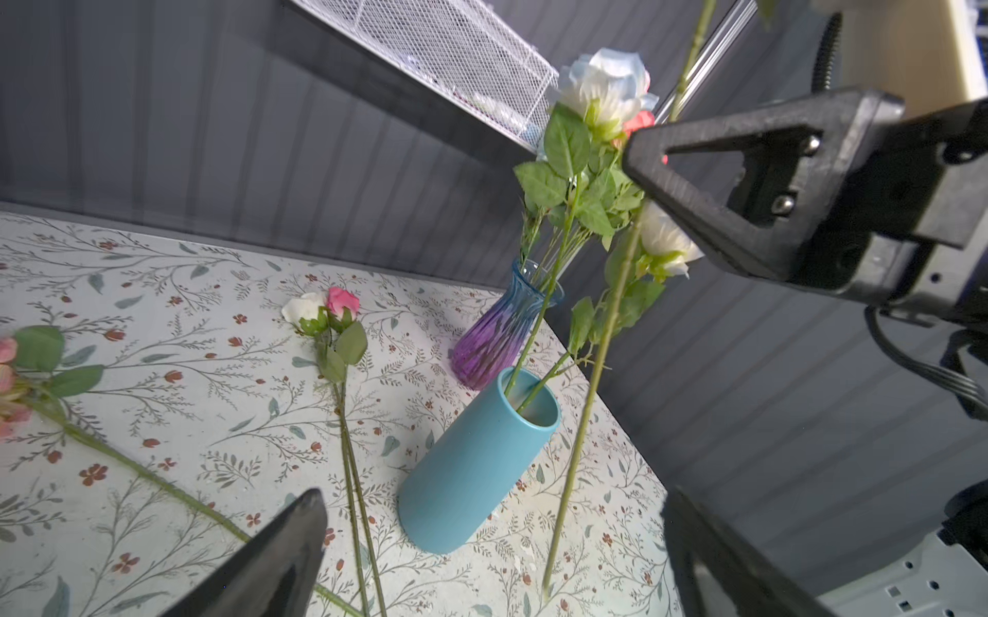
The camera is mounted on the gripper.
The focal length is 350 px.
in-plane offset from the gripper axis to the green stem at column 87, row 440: left by 13.9 inches / down by 5.6 inches
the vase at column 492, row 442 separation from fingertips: 9.1 inches
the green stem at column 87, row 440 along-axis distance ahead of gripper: 6.5 inches
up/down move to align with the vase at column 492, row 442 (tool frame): down by 6.1 inches
